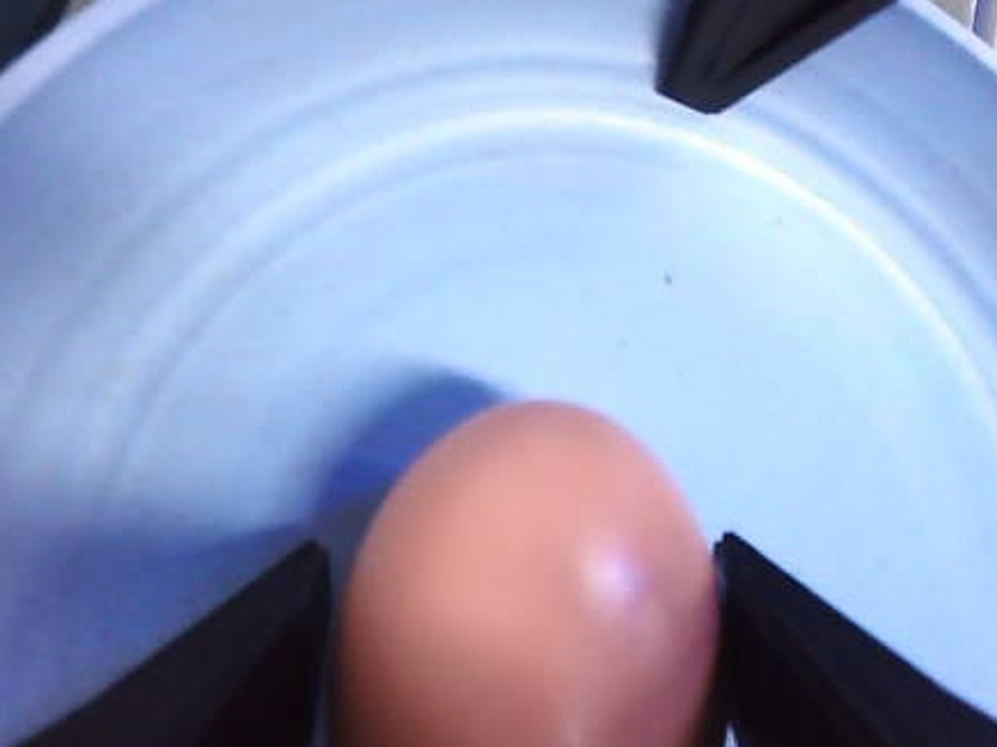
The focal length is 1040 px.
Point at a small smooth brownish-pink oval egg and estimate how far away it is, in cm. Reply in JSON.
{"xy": [528, 628], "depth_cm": 9.5}
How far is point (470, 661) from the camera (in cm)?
9.5
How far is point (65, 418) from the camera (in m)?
0.127
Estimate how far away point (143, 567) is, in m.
0.130
